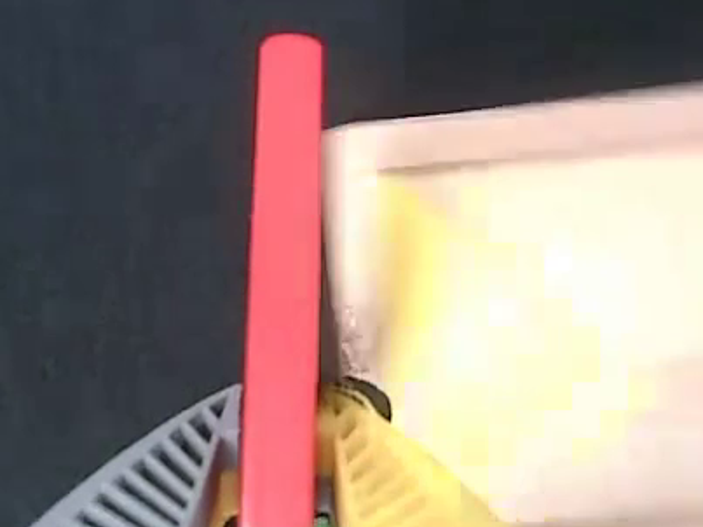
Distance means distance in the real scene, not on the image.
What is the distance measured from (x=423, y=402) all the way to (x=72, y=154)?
9.7cm

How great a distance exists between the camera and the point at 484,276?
179 millimetres

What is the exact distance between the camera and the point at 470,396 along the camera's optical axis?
7.39 inches

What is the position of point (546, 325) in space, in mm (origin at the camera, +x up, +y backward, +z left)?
(-14, -183, -44)

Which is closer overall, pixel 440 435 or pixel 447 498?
pixel 447 498

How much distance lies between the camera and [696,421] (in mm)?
196

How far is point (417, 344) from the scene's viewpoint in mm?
184

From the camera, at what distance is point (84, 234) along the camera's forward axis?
0.567 ft

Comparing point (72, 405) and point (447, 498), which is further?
point (72, 405)

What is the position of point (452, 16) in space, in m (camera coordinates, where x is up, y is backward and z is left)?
(0.050, -0.165, -0.020)

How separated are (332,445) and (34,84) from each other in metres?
0.102

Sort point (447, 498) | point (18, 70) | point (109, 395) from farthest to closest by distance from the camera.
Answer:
point (109, 395)
point (18, 70)
point (447, 498)

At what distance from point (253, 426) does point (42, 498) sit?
0.372 ft

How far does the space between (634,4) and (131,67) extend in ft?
0.339

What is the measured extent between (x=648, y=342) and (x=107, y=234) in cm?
12.5

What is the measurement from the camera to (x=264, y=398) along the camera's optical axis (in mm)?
108

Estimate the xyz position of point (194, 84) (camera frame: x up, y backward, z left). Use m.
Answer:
(0.037, -0.165, 0.033)

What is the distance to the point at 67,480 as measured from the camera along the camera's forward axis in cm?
19.2

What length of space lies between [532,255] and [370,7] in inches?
2.50

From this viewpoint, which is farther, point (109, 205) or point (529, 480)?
point (529, 480)

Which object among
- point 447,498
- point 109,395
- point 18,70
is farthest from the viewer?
point 109,395

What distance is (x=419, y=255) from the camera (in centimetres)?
17.7

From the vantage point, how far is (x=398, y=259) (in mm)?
177
